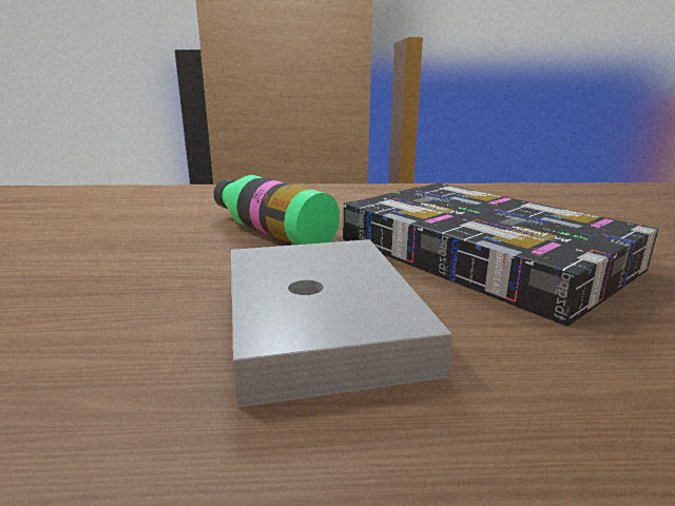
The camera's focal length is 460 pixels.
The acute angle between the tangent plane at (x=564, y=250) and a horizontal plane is 0°.
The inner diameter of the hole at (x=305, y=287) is 0.020 m.
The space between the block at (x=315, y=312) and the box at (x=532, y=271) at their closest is 0.031 m.
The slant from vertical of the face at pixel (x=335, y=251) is 90°.
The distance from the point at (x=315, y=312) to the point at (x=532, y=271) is 0.138 m.
